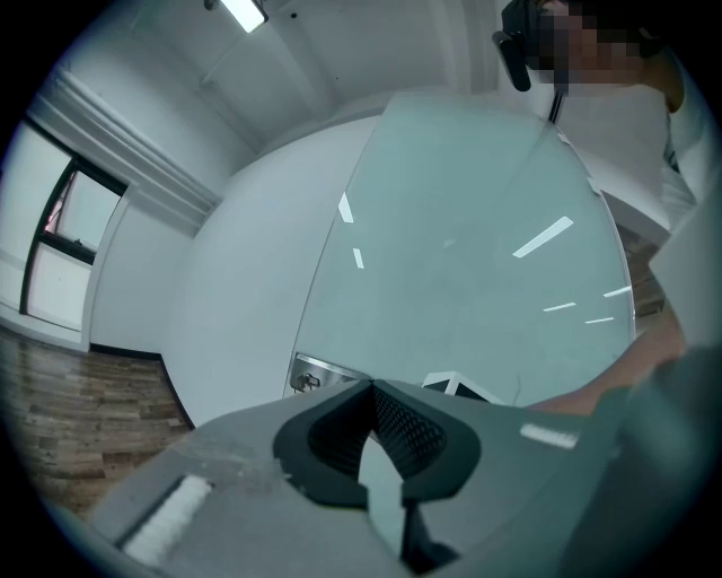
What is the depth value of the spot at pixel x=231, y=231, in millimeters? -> I'd say 959 millimeters.
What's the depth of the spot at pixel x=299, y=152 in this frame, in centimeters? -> It's 95.0 centimeters away.
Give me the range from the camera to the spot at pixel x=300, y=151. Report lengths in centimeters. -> Maybe 94.9 centimeters.
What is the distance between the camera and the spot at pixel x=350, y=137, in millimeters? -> The spot at pixel x=350, y=137 sits about 778 millimeters away.
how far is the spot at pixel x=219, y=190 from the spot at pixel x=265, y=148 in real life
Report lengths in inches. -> I'd say 31.7 inches.
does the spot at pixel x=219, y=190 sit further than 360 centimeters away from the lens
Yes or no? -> no
